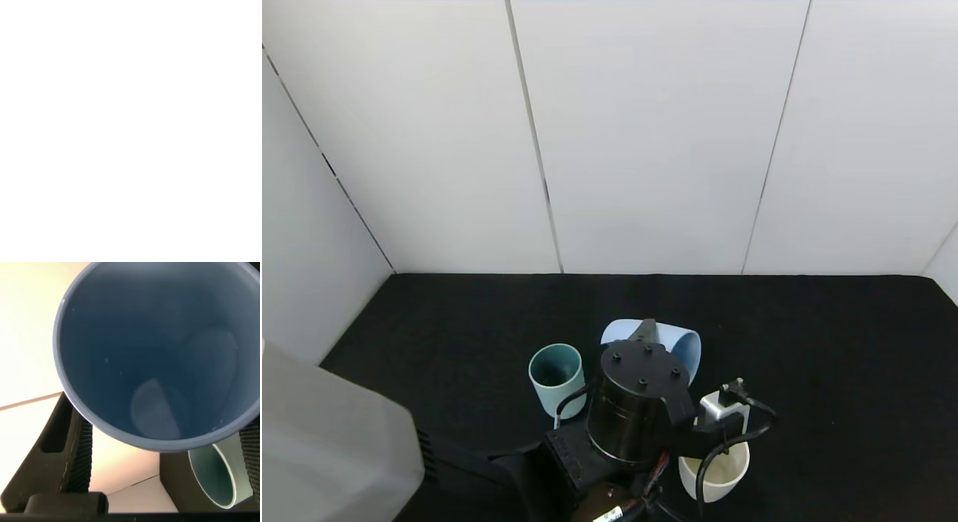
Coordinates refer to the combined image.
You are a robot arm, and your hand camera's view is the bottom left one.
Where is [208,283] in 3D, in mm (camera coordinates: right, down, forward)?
(31, -43, 90)

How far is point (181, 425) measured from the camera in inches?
5.55

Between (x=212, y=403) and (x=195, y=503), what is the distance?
19.04 inches

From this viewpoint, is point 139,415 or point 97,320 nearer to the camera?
point 97,320

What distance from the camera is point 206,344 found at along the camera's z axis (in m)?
0.116

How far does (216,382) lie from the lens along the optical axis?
120 millimetres

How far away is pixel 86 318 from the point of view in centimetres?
9.2

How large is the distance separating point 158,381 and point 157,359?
0.018 meters

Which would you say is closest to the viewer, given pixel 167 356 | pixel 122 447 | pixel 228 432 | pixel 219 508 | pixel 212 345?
pixel 228 432

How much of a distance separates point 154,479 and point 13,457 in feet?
1.417

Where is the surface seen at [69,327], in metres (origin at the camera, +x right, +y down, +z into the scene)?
(-0.021, -0.023, 0.084)

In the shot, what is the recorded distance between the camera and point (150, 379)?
154 millimetres

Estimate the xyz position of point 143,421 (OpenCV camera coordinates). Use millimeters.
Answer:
(9, 18, 147)

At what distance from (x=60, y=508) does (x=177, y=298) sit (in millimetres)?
92

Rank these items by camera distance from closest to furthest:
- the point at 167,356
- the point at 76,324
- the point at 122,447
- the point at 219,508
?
the point at 76,324 → the point at 167,356 → the point at 219,508 → the point at 122,447

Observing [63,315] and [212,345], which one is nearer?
[63,315]

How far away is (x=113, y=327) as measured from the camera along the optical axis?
0.354 ft

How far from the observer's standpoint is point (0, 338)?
399mm

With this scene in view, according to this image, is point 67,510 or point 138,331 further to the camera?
point 138,331

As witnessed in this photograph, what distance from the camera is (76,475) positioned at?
81mm

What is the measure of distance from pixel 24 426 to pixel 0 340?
19.9 cm

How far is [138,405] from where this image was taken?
15.2 centimetres
